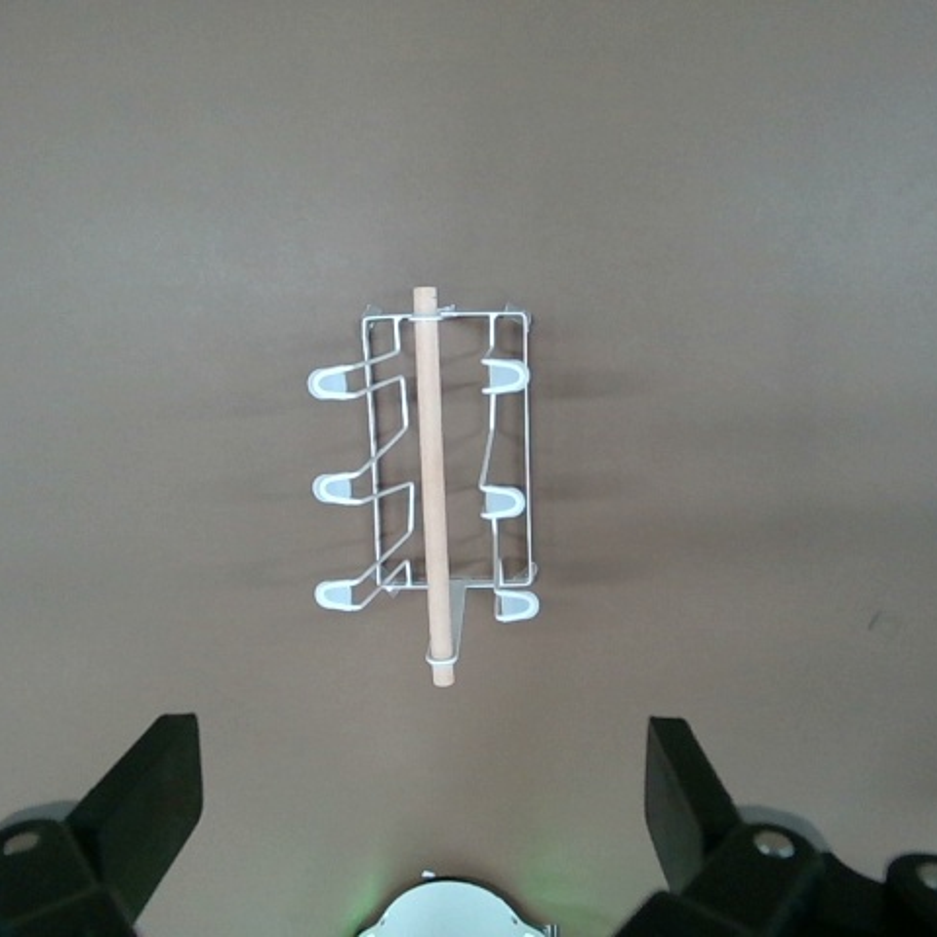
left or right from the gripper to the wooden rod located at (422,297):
left
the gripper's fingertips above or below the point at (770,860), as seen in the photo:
above
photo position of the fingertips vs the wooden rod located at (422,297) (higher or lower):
lower
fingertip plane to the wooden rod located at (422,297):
11.4 in
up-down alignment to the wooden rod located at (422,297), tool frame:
up 5.6 in
